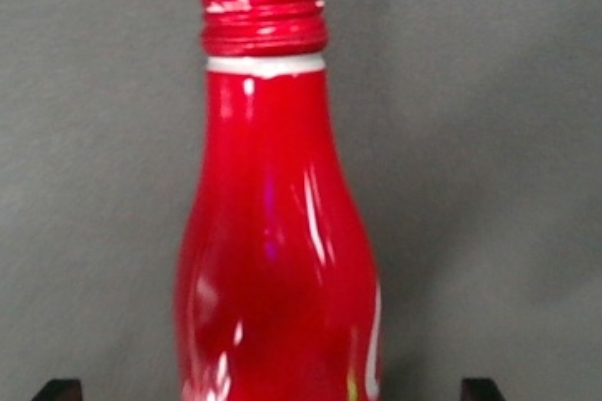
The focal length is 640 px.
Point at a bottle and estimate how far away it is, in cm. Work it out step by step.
Pixel: (276, 285)
Edge pixels: (178, 269), (375, 269)
Apparent size = 375 − 178 = 197 px
Actual size ≈ 4.5 cm
Distance = focal length × actual size / apparent size = 640 × 4.5 / 197 = 14.6 cm
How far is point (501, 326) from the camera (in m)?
0.186
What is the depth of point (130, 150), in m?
0.174
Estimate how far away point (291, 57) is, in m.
0.134
